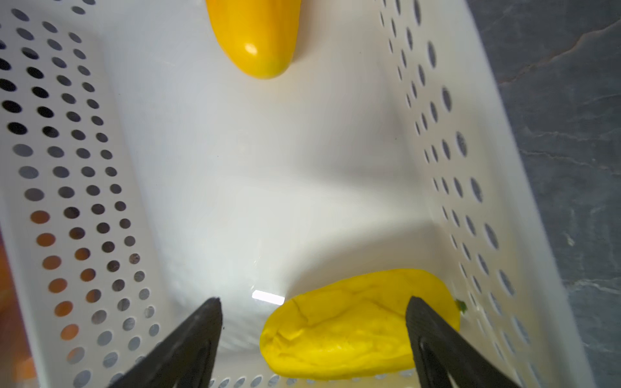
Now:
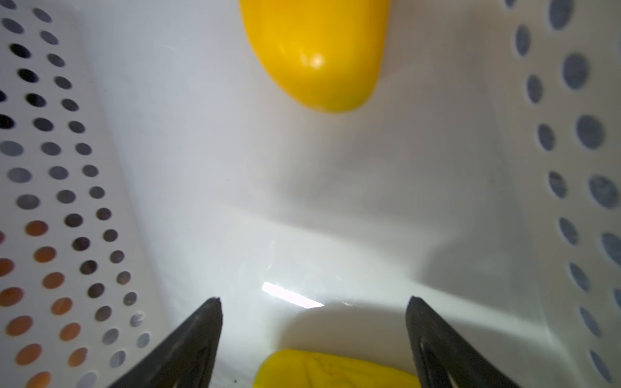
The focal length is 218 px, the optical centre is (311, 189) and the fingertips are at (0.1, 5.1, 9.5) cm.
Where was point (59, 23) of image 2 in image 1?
[87, 43]
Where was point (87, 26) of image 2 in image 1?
[110, 46]
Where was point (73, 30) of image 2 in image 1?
[98, 50]
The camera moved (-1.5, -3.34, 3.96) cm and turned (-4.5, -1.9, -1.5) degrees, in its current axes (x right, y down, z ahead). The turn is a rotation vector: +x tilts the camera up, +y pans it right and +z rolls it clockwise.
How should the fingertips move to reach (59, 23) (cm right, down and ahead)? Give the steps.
Same point in image 1: (87, 43)
Lens distortion: small
Corrected for the turn = (87, 43) rotated by (4.5, 1.9, 1.5) degrees = (93, 16)
Disparity in x = 93 - 59 = 34 px
Pixels from centre = 93 - 311 = -218 px
Depth = (focal length * move right - pixels from centre * move ahead) / disparity = (218 * (-1.5) - (-218) * 3.96) / 34 = (-327 - (-863.28)) / 34 = 536.28 / 34 = 15.8 cm
Right of the camera: about -18.4 cm
Down from the camera: about -11.2 cm
Offset = (right, down, depth) - fingertips = (-18.4, -11.2, 15.8) - (0.1, 5.1, 9.5) = (-18.5, -16.3, 6.3) cm
Is that point where the fingertips would close? no
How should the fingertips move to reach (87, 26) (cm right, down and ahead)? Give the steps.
Same point in image 1: (110, 46)
Lens distortion: small
Corrected for the turn = (110, 46) rotated by (4.5, 1.9, 1.5) degrees = (116, 20)
Disparity in x = 116 - 87 = 29 px
Pixels from centre = 116 - 311 = -195 px
Depth = (focal length * move right - pixels from centre * move ahead) / disparity = (218 * (-1.5) - (-195) * 3.96) / 29 = (-327 - (-772.2)) / 29 = 445.2 / 29 = 15.4 cm
Right of the camera: about -15.9 cm
Down from the camera: about -10.8 cm
Offset = (right, down, depth) - fingertips = (-15.9, -10.8, 15.4) - (0.1, 5.1, 9.5) = (-16.0, -15.9, 5.9) cm
Is that point where the fingertips would close? no
